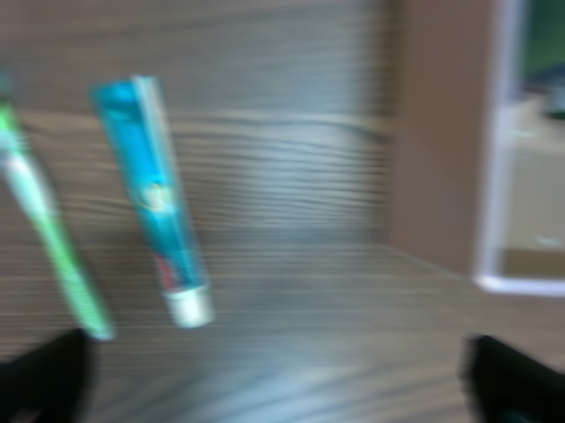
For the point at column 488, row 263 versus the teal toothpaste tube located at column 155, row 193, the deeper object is the teal toothpaste tube located at column 155, row 193.
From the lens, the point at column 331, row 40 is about 9 inches away.
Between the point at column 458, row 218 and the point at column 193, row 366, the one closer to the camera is the point at column 458, row 218.
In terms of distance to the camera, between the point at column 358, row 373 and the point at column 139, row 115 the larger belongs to the point at column 358, row 373.
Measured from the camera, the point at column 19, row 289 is 9 inches away.
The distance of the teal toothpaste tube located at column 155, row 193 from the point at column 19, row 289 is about 4 inches.
